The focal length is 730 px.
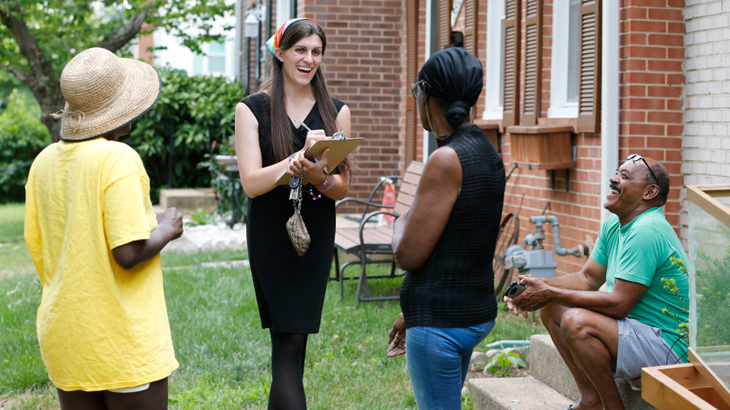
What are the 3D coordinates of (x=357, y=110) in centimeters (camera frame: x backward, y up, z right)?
(-891, 116, -10)

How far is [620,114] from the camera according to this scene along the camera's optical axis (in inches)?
181

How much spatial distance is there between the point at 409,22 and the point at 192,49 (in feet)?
16.3

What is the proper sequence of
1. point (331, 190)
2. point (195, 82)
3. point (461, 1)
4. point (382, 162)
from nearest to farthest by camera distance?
point (331, 190) → point (461, 1) → point (382, 162) → point (195, 82)

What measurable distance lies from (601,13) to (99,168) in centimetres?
366

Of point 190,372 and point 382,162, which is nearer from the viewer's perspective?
point 190,372

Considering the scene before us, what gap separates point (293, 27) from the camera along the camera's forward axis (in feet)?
9.27

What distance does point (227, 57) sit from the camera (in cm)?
2192

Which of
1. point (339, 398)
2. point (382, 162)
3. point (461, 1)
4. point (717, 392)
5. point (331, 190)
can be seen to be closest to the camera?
point (717, 392)

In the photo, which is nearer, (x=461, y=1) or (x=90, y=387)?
(x=90, y=387)

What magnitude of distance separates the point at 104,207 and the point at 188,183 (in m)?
12.8

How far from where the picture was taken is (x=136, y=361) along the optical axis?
2133 mm

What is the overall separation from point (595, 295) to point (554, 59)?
3.24 m

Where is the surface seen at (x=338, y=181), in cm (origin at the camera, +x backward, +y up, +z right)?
(-283, 9, -11)

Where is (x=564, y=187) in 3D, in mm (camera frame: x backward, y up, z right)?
(-5297, 130, 1457)

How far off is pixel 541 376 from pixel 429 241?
1.90 metres

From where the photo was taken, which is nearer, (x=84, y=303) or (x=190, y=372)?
(x=84, y=303)

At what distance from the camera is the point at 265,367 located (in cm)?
440

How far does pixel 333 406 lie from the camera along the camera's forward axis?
379cm

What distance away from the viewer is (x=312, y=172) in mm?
2611

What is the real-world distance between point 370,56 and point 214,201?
4.77 m

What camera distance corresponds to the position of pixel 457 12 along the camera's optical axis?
7.50 metres

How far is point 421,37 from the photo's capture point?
8172 millimetres
